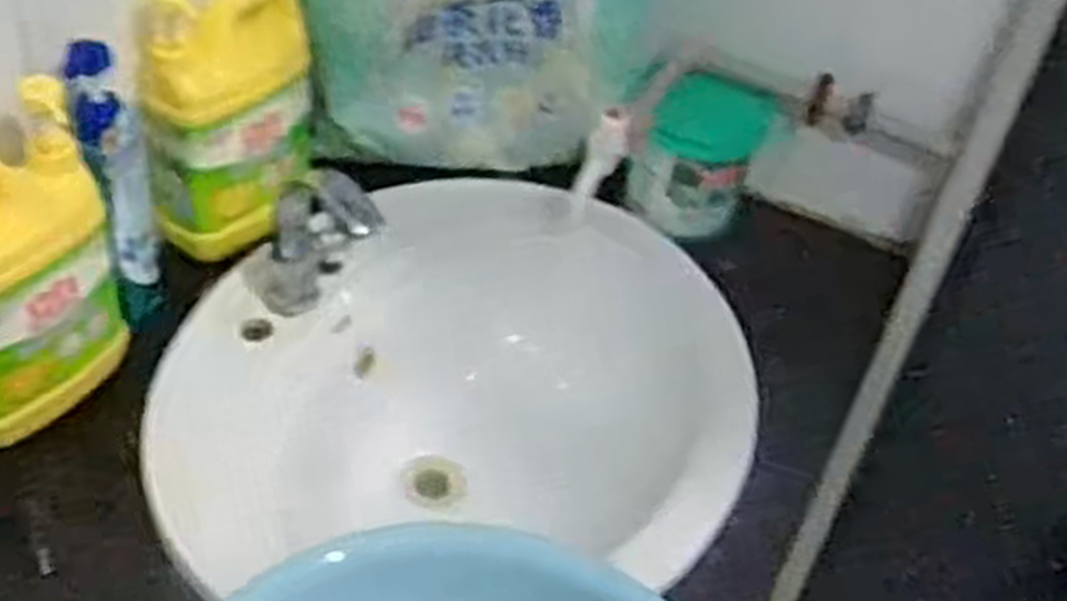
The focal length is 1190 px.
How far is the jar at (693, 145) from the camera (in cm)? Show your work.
Edges: (734, 80), (660, 231)
Actual size ~ 15.5 cm
Apparent size = sqrt((734 - 660)**2 + (231 - 80)**2) = 168 px
Depth = focal length * actual size / apparent size = 1190 * 15.5 / 168 = 109.8 cm
